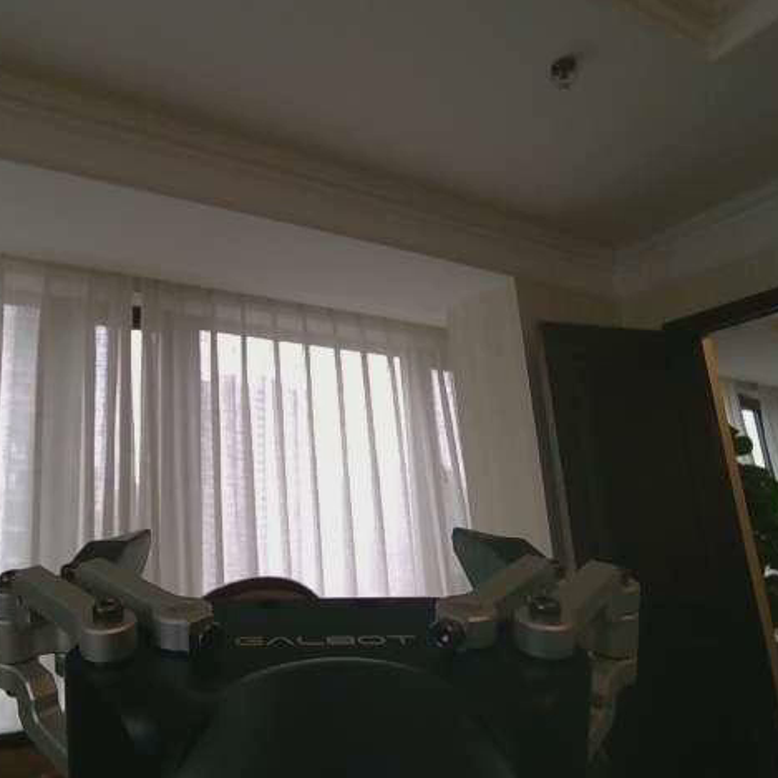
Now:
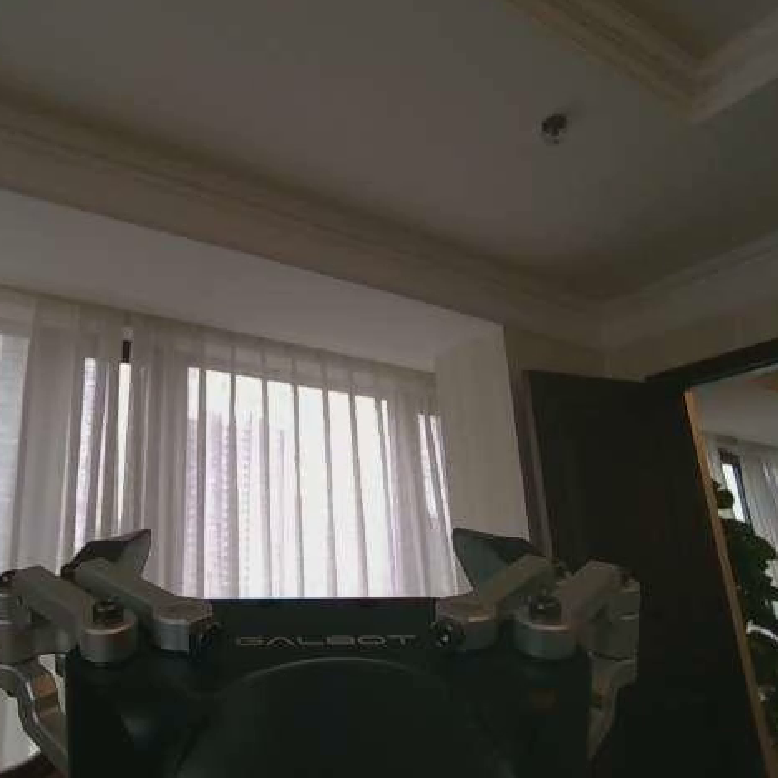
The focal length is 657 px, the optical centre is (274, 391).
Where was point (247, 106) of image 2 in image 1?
[247, 63]
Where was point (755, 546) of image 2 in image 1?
[773, 491]
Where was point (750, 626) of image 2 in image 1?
[768, 570]
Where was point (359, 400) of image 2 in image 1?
[371, 358]
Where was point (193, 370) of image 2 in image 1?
[204, 334]
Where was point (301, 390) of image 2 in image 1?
[312, 350]
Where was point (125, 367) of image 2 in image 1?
[136, 333]
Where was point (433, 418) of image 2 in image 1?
[447, 374]
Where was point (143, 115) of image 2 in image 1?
[142, 76]
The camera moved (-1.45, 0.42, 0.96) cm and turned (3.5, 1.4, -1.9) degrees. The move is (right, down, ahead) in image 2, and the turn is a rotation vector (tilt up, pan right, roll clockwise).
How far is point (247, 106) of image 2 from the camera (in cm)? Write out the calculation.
Match in image 1: (247, 63)
Lens distortion: small
Without the rotation = (247, 63) rotated by (-3.5, -1.4, 1.9) degrees = (242, 110)
Parallax in x = 242 − 247 = -5 px, too small to triangulate
Depth by eye ≈ 183.8 cm
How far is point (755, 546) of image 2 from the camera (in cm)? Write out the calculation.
Match in image 1: (773, 491)
Lens distortion: small
Without the rotation = (773, 491) rotated by (-3.5, -1.4, 1.9) degrees = (750, 547)
Parallax in x = 750 − 755 = -5 px, too small to triangulate
Depth by eye ≈ 309.3 cm
